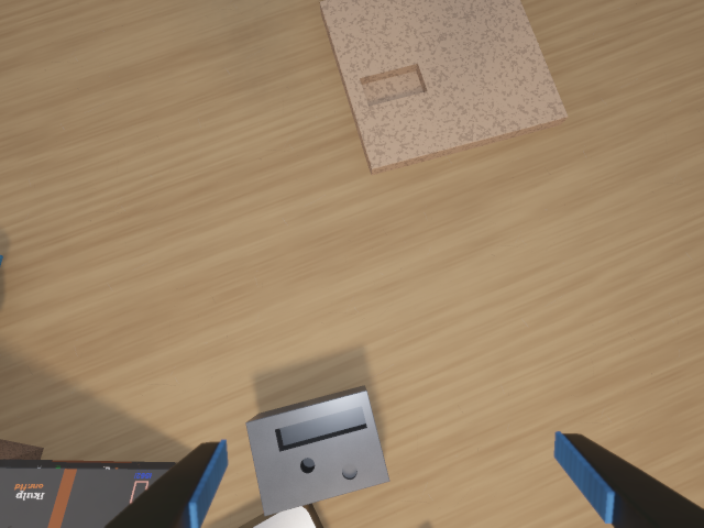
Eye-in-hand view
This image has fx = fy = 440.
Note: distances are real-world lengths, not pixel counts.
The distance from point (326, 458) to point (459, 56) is 34.8 cm.
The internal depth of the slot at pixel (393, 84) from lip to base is 1.1 cm.
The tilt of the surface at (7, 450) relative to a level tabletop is 90 deg.
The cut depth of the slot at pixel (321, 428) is 2.0 cm.
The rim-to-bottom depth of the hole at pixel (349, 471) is 0.4 cm.
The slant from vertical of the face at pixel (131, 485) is 56 deg.
